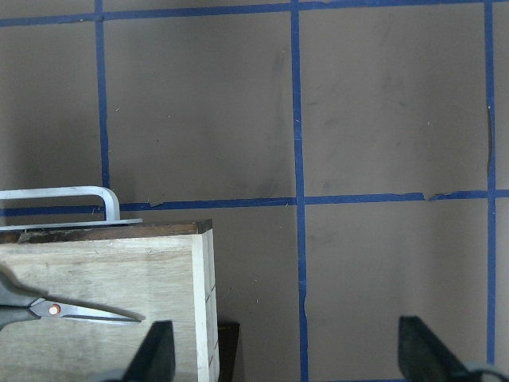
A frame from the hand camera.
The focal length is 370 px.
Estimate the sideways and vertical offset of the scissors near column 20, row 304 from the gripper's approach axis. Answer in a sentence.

The gripper should go 233mm to the left and 65mm down.

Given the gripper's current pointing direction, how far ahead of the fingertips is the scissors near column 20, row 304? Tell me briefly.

Close to 174mm.

